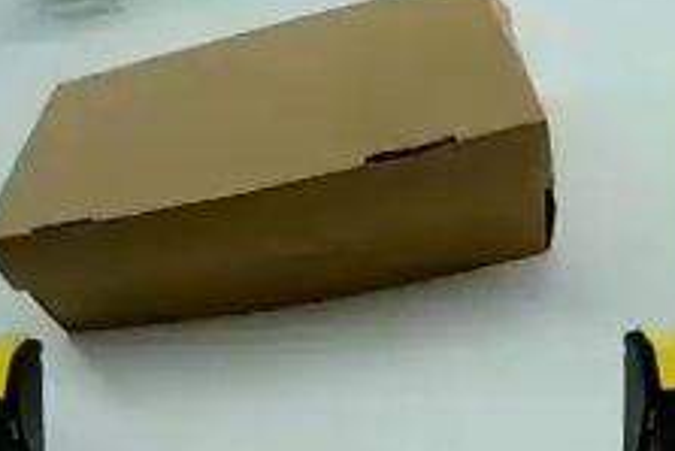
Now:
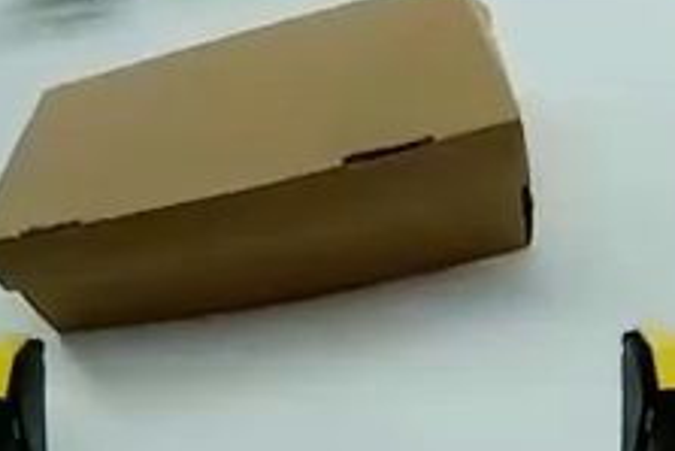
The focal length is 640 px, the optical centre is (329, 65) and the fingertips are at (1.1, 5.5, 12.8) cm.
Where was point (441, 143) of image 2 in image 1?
[463, 144]
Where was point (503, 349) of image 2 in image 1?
[521, 353]
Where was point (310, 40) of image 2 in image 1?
[326, 38]
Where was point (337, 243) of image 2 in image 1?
[354, 244]
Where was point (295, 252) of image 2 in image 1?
[310, 253]
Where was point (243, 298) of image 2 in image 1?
[255, 298]
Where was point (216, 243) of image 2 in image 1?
[229, 243]
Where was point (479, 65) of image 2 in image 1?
[501, 64]
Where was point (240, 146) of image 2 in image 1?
[256, 145]
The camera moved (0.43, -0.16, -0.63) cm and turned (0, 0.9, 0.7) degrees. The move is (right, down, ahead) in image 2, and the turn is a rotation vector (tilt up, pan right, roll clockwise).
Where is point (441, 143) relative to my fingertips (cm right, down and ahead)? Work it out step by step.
Match in image 1: (463, 144)
Lens distortion: too large to triangulate
Depth by eye ≈ 27.4 cm
Right of the camera = (x − centre x) × depth ÷ focal length = (441 − 329) × 27.4 ÷ 640 = 4.8 cm
Down from the camera = (y − centre y) × depth ÷ focal length = (143 − 65) × 27.4 ÷ 640 = 3.3 cm
Offset = (right, down, depth) − fingertips = (4.8, 3.3, 27.4) − (1.1, 5.5, 12.8) = (3.7, -2.2, 14.6) cm
Between the fingers? no
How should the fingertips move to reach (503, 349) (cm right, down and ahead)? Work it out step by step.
Match in image 1: (521, 353)
Lens distortion: too large to triangulate
Depth by eye ≈ 27.4 cm
Right of the camera ≈ 8.3 cm
Down from the camera ≈ 13.5 cm
Offset = (right, down, depth) − fingertips = (8.3, 13.5, 27.4) − (1.1, 5.5, 12.8) = (7.2, 8.0, 14.6) cm
Between the fingers? no
